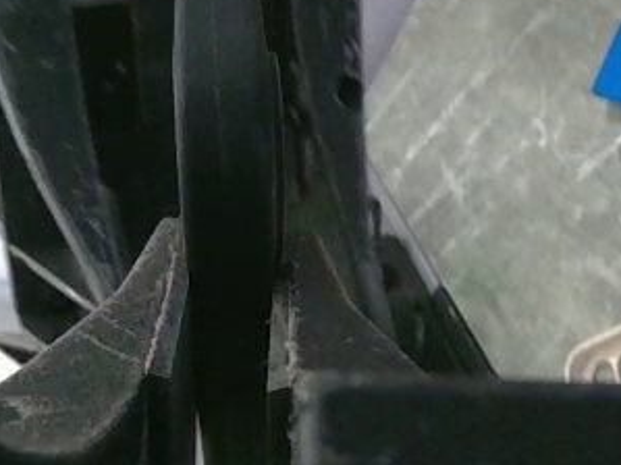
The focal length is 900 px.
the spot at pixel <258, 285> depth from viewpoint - 12.0 cm
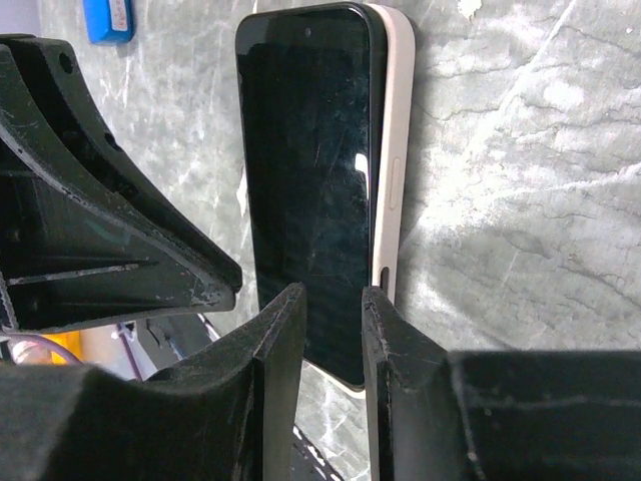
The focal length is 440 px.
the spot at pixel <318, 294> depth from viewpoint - 18.1 cm
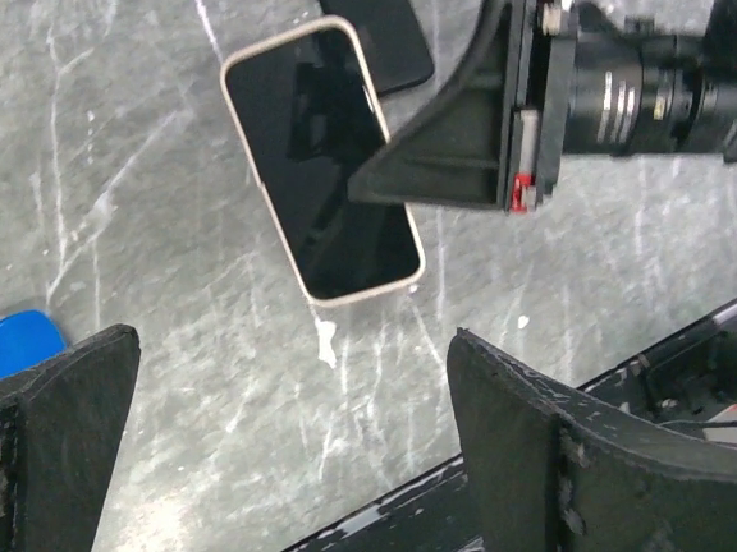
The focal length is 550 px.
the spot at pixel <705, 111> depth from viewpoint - 25.6 cm
